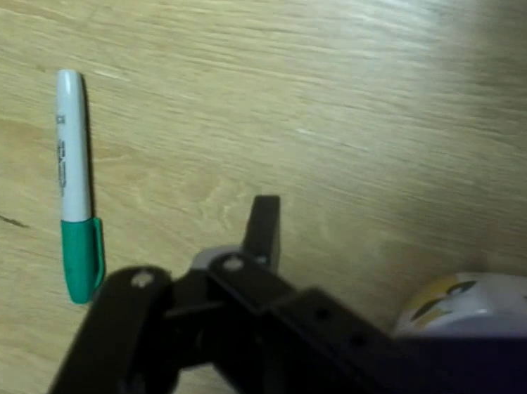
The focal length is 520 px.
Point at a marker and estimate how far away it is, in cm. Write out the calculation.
Location: (79, 225)
Edge pixels: (71, 70), (86, 302)
Size in pixels = √((86 - 71)² + (302 - 70)²) = 232 px
True size ≈ 13.9 cm
Depth = focal length × true size / size in pixels = 520 × 13.9 / 232 = 31.2 cm
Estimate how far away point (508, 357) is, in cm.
9.1
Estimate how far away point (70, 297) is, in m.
0.315
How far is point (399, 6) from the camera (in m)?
0.273
